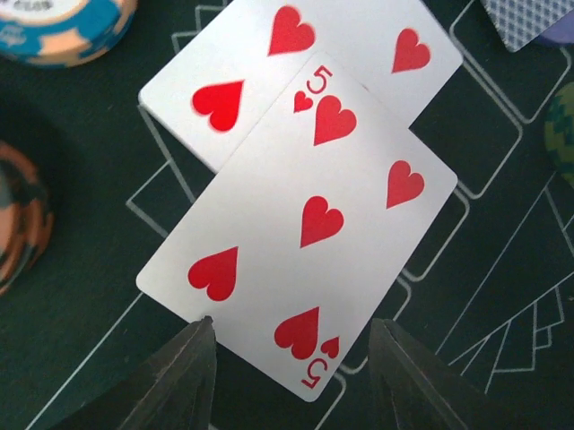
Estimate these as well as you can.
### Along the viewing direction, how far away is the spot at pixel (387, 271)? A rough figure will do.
0.11 metres.

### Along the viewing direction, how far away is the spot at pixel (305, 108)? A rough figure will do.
0.10 metres.

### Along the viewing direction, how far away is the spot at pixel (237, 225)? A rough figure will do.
0.10 metres.

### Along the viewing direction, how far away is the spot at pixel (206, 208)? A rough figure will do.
0.09 metres.

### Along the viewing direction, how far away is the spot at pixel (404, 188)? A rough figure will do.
0.11 metres.

